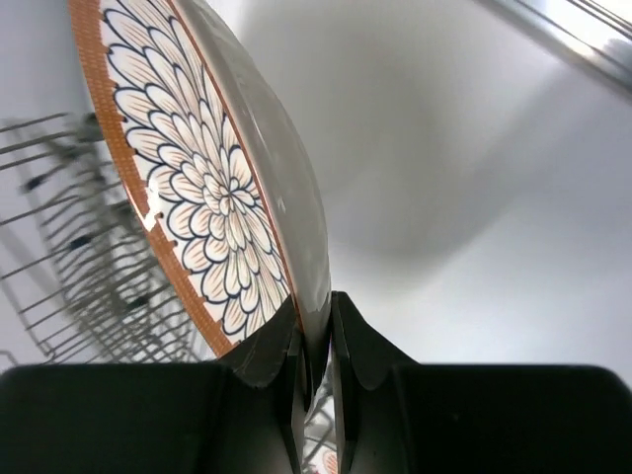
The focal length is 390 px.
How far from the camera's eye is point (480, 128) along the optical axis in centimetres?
19.8

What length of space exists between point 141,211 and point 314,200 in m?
0.15

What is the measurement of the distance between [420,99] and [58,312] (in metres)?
0.83

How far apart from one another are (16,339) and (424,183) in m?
0.88

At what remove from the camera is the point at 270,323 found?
105 mm

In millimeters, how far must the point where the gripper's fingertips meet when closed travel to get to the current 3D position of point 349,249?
154

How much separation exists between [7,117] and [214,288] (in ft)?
1.31

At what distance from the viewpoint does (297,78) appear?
25.4 cm

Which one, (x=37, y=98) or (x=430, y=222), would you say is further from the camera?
(x=37, y=98)

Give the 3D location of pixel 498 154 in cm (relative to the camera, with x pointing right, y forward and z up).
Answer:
(9.0, 19.9, 4.5)

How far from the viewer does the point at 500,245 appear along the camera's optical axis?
22.2 centimetres

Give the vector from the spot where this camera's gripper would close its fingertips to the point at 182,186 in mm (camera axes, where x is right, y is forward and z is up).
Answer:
(-75, 65, 52)

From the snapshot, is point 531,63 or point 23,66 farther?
point 23,66

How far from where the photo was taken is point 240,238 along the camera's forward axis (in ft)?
0.66

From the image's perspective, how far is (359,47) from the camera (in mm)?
217

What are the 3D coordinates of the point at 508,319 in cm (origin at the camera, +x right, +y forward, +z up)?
(11.6, 24.2, -4.9)

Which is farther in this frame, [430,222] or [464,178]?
[430,222]

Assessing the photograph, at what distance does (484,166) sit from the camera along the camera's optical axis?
0.676 feet

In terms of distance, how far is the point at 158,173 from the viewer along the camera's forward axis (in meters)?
0.21

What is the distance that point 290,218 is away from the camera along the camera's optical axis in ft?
0.35

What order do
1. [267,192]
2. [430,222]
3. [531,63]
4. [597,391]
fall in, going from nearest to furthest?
[597,391] < [267,192] < [531,63] < [430,222]

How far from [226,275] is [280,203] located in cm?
12.6

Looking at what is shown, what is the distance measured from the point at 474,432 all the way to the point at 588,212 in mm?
196

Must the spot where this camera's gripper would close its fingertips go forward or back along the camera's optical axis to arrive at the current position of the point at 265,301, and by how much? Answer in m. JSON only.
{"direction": "forward", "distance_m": 0.050}

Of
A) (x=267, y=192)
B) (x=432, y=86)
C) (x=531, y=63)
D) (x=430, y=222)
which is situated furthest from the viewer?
(x=430, y=222)

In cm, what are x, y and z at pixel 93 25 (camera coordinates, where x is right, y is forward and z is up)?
(-10.3, 17.2, 9.7)

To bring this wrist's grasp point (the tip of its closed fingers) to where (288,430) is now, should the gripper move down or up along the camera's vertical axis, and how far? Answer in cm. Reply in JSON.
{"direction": "down", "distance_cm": 1.8}
